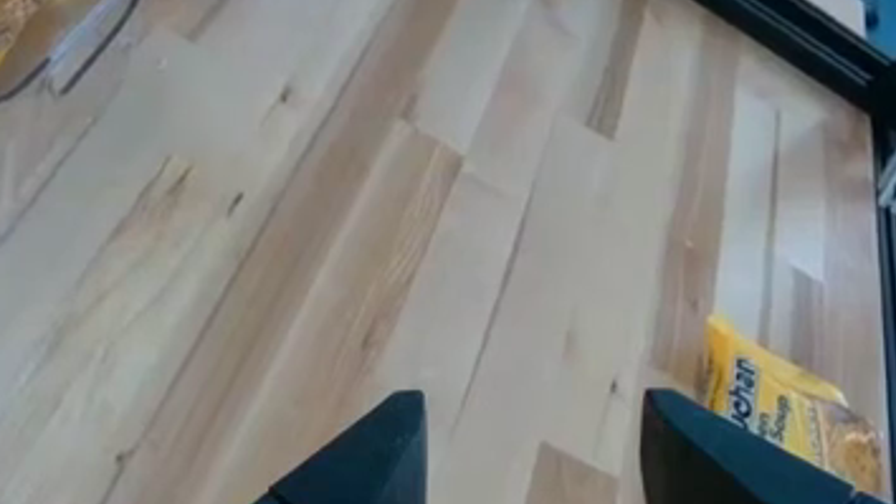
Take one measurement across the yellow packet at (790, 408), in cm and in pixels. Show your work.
Physical size ≈ 11.3 cm
Edge pixels: (704, 355), (880, 465)
Size in pixels = √((880 − 704)² + (465 − 355)²) = 208 px
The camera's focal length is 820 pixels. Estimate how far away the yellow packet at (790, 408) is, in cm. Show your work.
Depth = focal length × physical size / size in pixels = 820 × 11.3 / 208 = 44.5 cm
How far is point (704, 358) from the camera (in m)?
0.48
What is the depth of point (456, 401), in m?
0.39
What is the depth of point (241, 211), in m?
0.39
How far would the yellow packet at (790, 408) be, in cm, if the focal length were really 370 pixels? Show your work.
Depth = focal length × physical size / size in pixels = 370 × 11.3 / 208 = 20.1 cm
